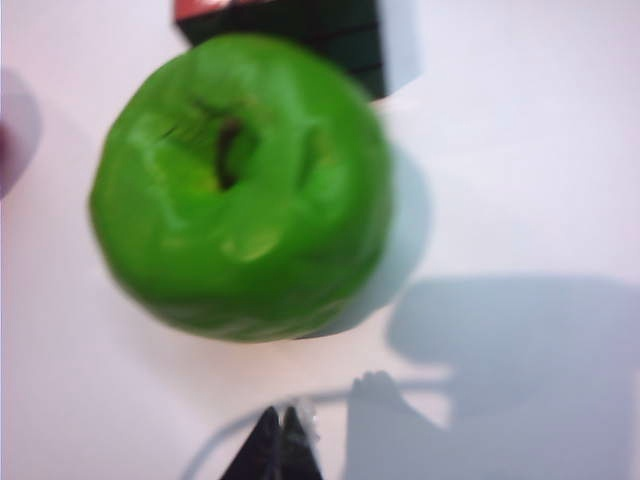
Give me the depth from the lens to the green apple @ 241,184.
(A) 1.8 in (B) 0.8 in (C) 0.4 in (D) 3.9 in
D
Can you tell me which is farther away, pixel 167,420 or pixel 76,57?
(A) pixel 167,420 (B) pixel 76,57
B
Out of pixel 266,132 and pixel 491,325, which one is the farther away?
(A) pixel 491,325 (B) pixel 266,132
A
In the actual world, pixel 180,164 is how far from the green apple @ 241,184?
0.7 in.
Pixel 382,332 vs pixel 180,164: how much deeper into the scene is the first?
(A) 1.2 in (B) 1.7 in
B
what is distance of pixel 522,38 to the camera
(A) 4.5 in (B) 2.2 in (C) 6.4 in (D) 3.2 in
C
